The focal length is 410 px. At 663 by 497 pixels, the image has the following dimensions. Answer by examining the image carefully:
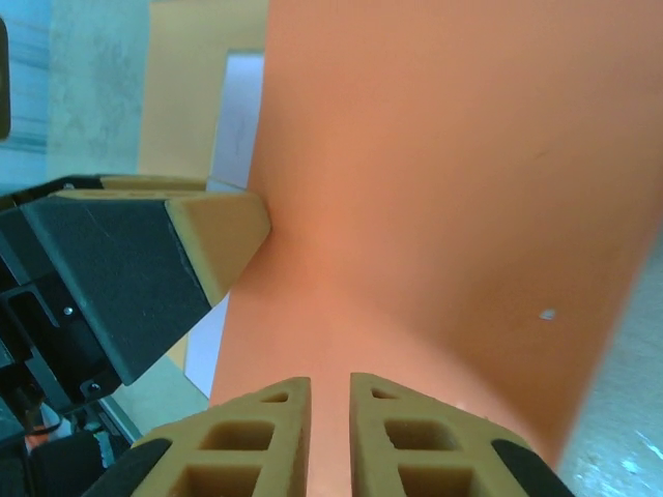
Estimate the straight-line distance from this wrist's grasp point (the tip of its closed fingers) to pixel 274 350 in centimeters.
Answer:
6.6

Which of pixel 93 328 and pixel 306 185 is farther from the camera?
pixel 306 185

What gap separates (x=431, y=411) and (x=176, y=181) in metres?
0.16

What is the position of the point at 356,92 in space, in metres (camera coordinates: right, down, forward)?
(0.008, -0.046, 0.123)

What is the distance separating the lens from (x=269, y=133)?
0.477ft

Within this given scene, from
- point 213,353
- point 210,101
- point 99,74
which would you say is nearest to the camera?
point 213,353

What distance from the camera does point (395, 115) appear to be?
0.12 meters

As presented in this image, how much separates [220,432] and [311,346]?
7.6 centimetres

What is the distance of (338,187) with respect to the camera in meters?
0.13

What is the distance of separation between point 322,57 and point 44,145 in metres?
0.60

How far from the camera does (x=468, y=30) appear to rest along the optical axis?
0.11 meters

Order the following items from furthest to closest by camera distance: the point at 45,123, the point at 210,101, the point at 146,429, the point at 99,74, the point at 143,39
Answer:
1. the point at 45,123
2. the point at 99,74
3. the point at 146,429
4. the point at 143,39
5. the point at 210,101

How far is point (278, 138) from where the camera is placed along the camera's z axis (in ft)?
0.47

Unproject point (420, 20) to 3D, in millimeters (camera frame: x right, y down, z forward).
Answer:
(25, -63, 112)

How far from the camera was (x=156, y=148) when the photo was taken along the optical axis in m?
0.34

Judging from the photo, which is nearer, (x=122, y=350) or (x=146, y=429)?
(x=122, y=350)

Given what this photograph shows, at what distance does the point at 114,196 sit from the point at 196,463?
8.7cm

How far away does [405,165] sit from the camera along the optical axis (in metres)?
0.12

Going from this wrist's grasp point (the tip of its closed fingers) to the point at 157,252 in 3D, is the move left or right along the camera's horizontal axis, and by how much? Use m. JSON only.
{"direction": "left", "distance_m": 0.050}

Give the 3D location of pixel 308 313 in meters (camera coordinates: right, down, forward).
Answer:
(-0.007, 0.024, 0.145)

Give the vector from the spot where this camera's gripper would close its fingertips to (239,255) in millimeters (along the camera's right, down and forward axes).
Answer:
(-30, -31, 40)

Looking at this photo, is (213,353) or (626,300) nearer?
(626,300)

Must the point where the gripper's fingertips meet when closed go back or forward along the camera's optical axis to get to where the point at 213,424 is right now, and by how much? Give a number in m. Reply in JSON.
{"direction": "back", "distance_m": 0.023}

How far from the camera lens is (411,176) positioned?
116 mm

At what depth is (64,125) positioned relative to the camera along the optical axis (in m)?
0.50

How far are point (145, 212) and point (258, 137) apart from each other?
2.11 inches
